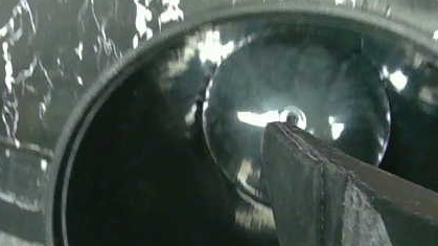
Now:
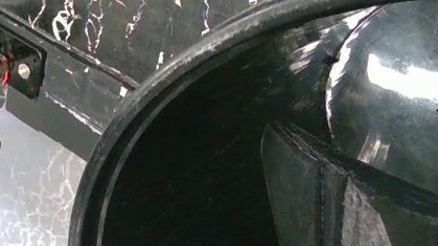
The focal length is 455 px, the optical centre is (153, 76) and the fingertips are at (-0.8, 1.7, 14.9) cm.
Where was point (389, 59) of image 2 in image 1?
[239, 92]
